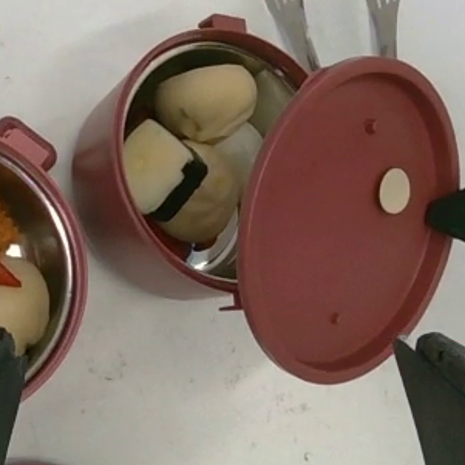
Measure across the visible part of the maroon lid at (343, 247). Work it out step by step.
Real span ≈ 14.0 cm
Edge pixels: (327, 382), (366, 57)
Apparent span = √((366 − 327)² + (382 − 57)²) = 327 px
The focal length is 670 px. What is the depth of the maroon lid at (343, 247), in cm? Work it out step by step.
Distance = focal length × real span ÷ apparent span = 670 × 14.0 ÷ 327 = 28.7 cm
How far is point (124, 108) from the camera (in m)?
0.326
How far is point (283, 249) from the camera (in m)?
0.276
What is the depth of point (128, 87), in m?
0.329
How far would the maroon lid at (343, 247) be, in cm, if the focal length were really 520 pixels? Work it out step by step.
Distance = focal length × real span ÷ apparent span = 520 × 14.0 ÷ 327 = 22.3 cm
